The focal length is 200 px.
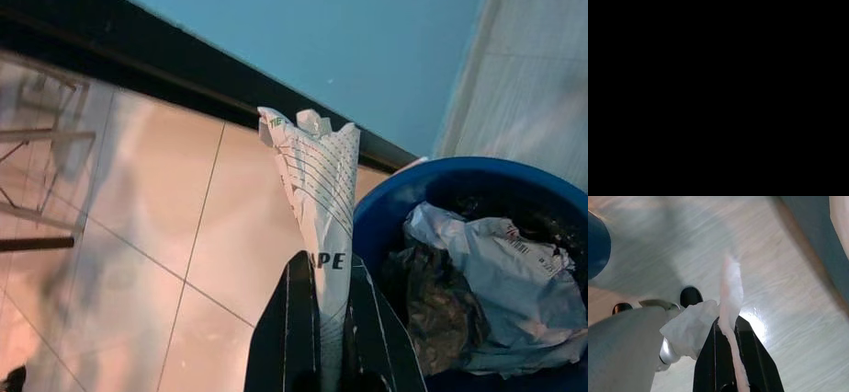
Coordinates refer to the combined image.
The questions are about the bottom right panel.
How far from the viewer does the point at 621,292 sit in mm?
598

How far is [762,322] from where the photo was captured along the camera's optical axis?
0.63m

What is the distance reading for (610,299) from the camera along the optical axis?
599 mm

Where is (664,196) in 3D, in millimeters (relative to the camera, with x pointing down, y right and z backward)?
(-290, -162, -596)

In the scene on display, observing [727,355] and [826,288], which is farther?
[826,288]

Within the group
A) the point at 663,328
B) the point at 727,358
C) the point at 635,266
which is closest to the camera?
the point at 727,358

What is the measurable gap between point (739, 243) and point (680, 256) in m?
0.18

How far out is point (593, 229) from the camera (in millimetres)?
518

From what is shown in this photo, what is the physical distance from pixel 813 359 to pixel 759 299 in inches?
10.09

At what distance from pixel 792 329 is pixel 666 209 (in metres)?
0.53

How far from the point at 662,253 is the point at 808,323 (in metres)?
0.50

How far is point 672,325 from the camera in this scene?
12.7 centimetres

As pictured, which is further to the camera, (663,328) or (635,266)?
(635,266)

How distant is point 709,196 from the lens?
1.985ft

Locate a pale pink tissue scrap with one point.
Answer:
(730, 288)

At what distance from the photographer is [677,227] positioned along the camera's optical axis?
60.3cm

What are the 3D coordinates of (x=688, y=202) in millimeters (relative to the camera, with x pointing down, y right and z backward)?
(-273, -91, -602)

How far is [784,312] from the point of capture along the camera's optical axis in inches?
24.95
